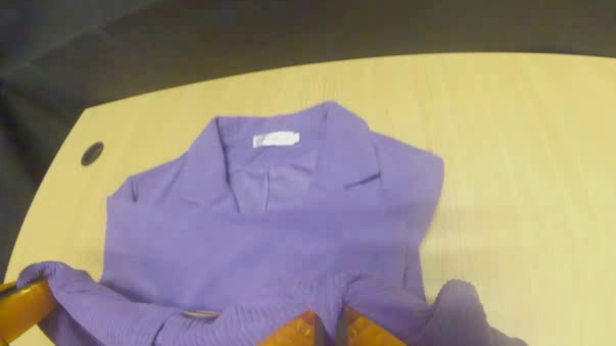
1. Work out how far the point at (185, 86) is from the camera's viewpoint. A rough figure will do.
54 centimetres
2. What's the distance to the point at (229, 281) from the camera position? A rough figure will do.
27 centimetres
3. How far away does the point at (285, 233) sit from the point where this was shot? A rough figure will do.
30 centimetres
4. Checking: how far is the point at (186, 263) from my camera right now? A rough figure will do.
29 centimetres
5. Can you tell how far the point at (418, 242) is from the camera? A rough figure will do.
26 centimetres
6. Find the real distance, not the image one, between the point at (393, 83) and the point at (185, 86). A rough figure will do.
36 centimetres
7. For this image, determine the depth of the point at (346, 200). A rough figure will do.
30 centimetres
